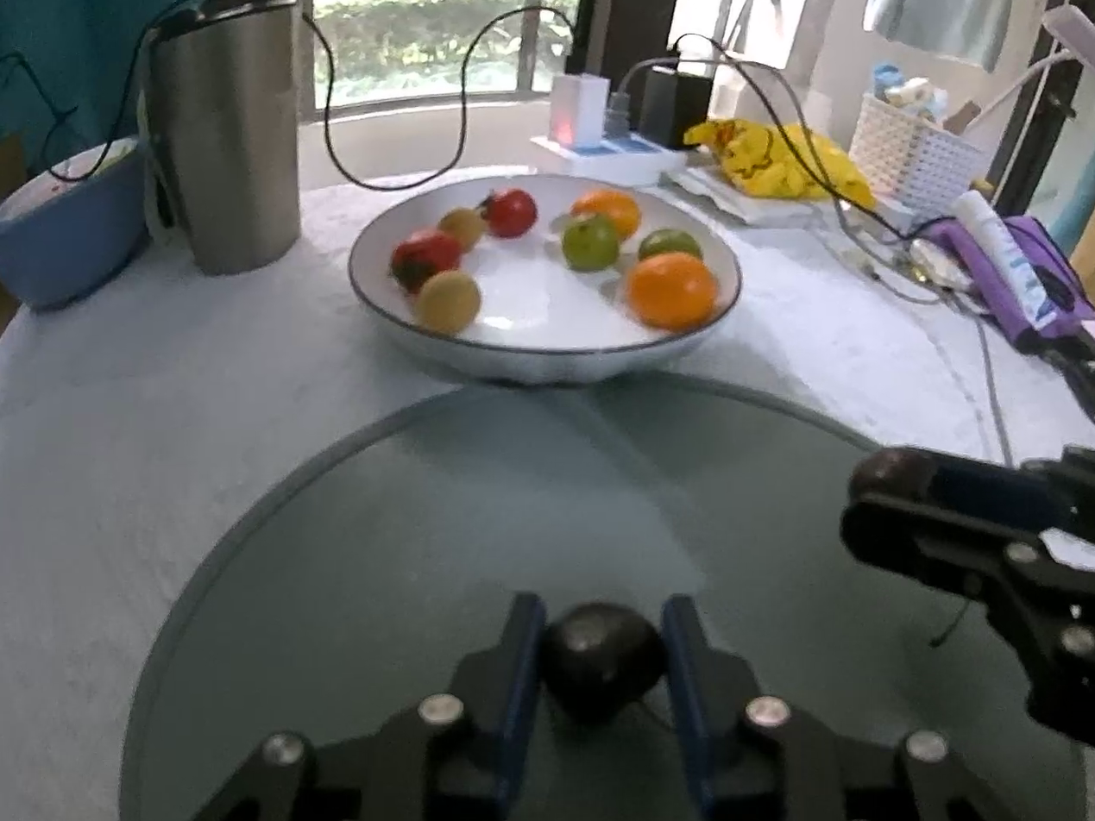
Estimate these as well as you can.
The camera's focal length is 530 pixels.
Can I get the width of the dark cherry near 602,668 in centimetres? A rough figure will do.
3 centimetres
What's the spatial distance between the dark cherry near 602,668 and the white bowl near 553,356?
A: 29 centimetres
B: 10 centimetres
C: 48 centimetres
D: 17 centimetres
B
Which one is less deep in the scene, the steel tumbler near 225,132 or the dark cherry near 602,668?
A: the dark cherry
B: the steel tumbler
A
